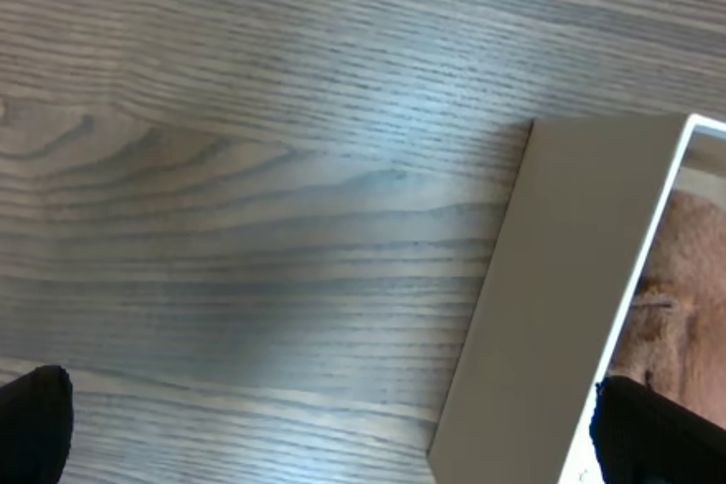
Q: how far r the fingers from the plush at column 705, row 295
Measure in metres. Round it.
A: 0.14 m
